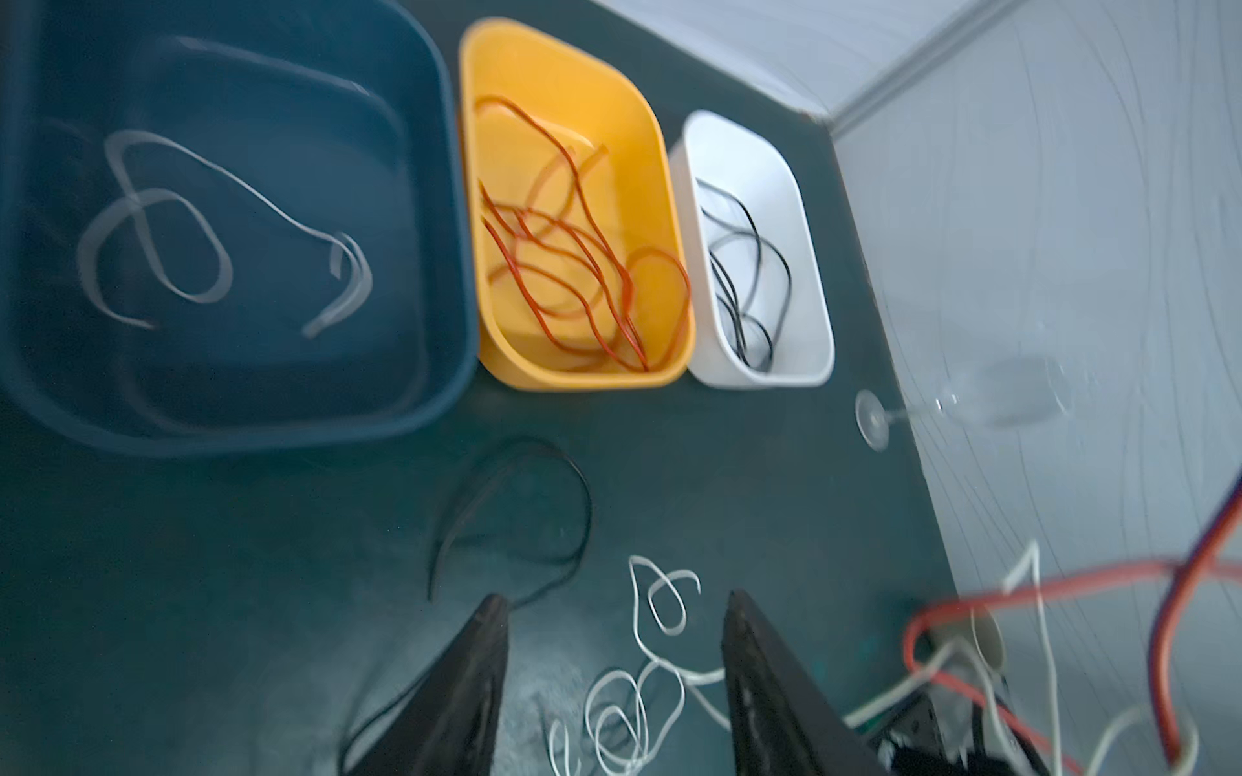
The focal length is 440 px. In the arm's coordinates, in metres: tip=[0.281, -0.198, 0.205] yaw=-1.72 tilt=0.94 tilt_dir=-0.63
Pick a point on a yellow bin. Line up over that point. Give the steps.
Yellow bin: pixel (519, 66)
Spot straight below the gripper: (424, 568)
Offset right in the image: about 0.016 m
Offset up in the image: about 0.328 m
Image right, in the arm's axes = (cos(yaw), sin(yaw)) = (cos(-1.72), sin(-1.72)) = (-0.149, -0.989)
Image up, in the arm's axes = (-sin(yaw), cos(yaw)) = (0.989, -0.149)
Move = offset right * image right + offset up * image up = 0.016 * (-0.149, -0.989) + 0.328 * (0.989, -0.149) = (0.322, -0.065) m
Goal = tip + move = (0.281, -0.198) + (0.322, -0.065) = (0.603, -0.263) m
Distance to move = sqrt(0.322^2 + (-0.065)^2) = 0.328 m
Lined up before moving (within 0.02 m)? 0.328 >= 0.02, so no
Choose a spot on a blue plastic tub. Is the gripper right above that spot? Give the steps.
Blue plastic tub: pixel (299, 90)
Spot straight below the gripper: (424, 568)
Offset right in the image: about -0.109 m
Offset up in the image: about 0.264 m
Image right, in the arm's axes = (cos(yaw), sin(yaw)) = (cos(-1.72), sin(-1.72)) = (-0.149, -0.989)
Image up, in the arm's axes = (-sin(yaw), cos(yaw)) = (0.989, -0.149)
Move = offset right * image right + offset up * image up = -0.109 * (-0.149, -0.989) + 0.264 * (0.989, -0.149) = (0.277, 0.068) m
Goal = tip + move = (0.281, -0.198) + (0.277, 0.068) = (0.558, -0.130) m
Distance to move = sqrt(0.277^2 + 0.068^2) = 0.285 m
Lined up (within 0.02 m)? 0.285 >= 0.02, so no
